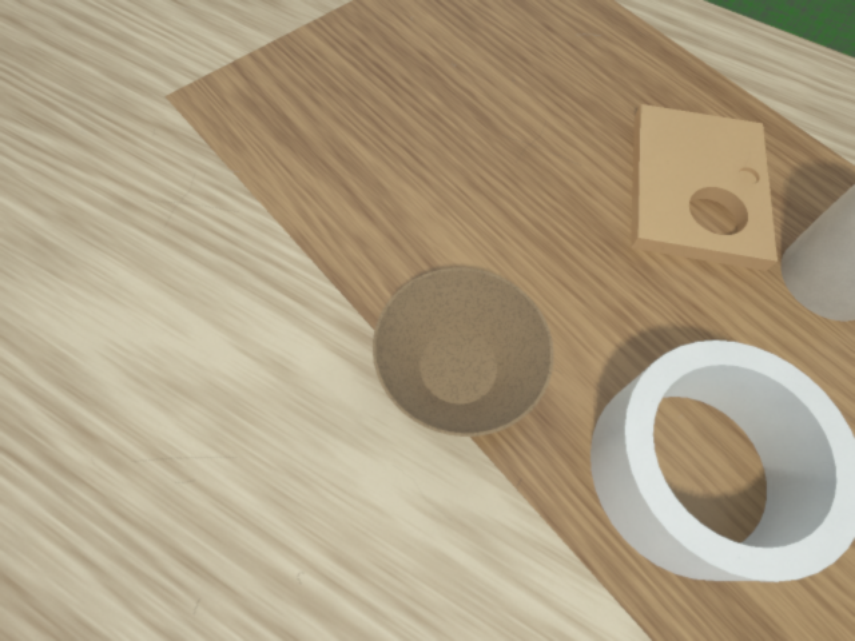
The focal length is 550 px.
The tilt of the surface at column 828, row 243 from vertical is 2°.
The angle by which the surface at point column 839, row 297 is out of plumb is 3°.
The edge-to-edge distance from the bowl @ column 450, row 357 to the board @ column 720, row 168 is 9.0 cm.
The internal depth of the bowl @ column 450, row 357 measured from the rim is 2.8 cm.
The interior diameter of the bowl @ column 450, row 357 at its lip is 8.4 cm.
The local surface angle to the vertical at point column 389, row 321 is 34°.
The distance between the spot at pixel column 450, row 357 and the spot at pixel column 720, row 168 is 21.0 cm.
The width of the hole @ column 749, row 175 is 1.3 cm.
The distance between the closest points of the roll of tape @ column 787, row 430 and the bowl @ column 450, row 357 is 3.3 cm.
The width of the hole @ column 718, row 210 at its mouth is 3.5 cm.
